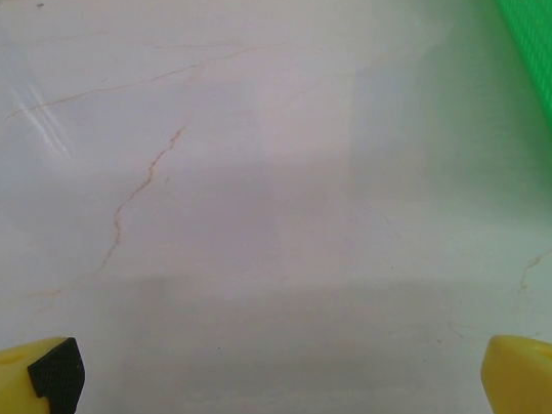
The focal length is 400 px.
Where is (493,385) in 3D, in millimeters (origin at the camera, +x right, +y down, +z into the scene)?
(49, 41, 91)

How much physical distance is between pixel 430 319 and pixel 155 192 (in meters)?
0.14

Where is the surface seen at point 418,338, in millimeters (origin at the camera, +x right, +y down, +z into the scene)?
(53, 49, 151)

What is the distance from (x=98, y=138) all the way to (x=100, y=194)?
1.85 inches

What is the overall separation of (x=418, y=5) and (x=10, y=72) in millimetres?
313

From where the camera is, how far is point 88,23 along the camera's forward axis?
13.42 inches

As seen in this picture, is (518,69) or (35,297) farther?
(518,69)

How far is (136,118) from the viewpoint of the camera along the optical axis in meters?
0.25

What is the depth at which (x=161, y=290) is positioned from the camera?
174 millimetres

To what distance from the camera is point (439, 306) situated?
15.7 cm

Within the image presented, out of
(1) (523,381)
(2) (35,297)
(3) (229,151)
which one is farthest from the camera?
(3) (229,151)

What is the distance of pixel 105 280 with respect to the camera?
181mm

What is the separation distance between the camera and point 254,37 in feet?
0.97

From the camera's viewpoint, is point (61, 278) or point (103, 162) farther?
point (103, 162)

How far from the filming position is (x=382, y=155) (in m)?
0.21

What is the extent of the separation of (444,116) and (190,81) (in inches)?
6.36

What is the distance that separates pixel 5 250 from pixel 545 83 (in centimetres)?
28.8

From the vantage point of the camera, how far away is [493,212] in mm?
181

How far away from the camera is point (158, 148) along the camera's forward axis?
0.760 ft

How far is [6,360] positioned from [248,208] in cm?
12.8

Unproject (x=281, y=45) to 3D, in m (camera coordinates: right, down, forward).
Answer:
(0.004, -0.115, 0.286)

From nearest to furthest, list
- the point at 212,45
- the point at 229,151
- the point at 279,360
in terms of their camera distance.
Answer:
the point at 279,360, the point at 229,151, the point at 212,45

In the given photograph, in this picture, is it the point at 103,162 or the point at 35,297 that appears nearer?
the point at 35,297
